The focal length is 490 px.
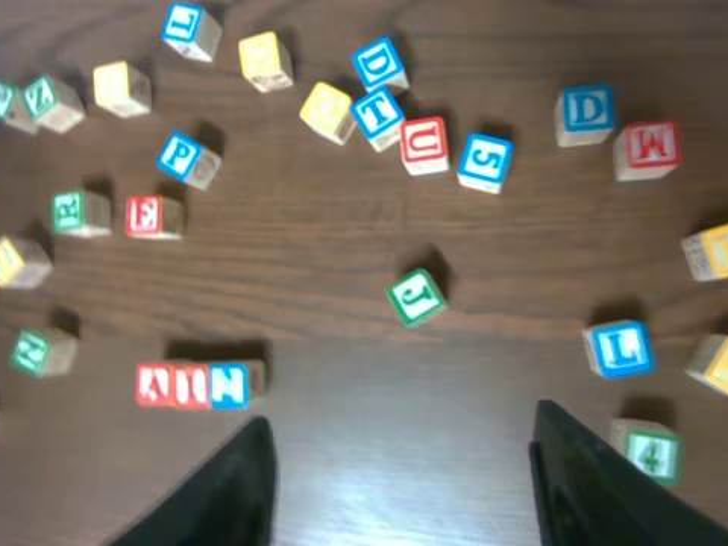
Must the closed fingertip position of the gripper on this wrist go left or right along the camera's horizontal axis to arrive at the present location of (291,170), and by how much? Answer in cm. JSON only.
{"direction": "left", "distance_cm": 6.1}

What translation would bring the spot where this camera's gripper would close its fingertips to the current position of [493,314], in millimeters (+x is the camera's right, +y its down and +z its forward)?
(88, -5, 253)

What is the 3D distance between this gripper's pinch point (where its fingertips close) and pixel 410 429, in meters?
0.275

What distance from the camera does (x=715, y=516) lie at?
305 millimetres

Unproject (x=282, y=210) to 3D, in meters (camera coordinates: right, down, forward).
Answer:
(-0.063, -0.050, 0.392)

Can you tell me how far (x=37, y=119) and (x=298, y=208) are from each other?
0.772 feet

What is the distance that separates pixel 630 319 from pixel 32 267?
0.468 m

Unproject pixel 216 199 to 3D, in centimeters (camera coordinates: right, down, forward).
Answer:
(-12.0, -6.0, 40.7)

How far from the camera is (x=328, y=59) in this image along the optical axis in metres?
0.392

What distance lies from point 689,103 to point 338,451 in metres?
0.351

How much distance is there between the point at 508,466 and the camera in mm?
339

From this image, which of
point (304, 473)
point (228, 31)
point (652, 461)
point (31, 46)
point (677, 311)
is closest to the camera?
point (652, 461)

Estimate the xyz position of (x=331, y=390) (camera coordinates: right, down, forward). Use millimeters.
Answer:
(-24, 88, 373)

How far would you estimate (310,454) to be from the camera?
0.373 m

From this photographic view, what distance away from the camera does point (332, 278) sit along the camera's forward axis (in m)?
0.379

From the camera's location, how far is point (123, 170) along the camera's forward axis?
1.410 ft

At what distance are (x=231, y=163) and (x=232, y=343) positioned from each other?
5.74 inches

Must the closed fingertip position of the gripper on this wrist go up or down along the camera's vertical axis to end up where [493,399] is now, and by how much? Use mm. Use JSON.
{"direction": "down", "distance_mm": 55}

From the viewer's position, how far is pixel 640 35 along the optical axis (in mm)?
337

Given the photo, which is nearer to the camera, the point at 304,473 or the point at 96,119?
the point at 304,473

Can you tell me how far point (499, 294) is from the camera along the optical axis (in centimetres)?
34.8

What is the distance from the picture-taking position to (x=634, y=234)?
1.078 ft

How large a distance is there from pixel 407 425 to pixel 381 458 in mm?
31

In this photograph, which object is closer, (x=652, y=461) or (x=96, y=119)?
(x=652, y=461)

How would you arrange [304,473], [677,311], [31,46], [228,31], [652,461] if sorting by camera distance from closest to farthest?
1. [652,461]
2. [677,311]
3. [304,473]
4. [228,31]
5. [31,46]

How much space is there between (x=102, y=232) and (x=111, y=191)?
36mm

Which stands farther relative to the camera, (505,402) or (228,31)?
(228,31)
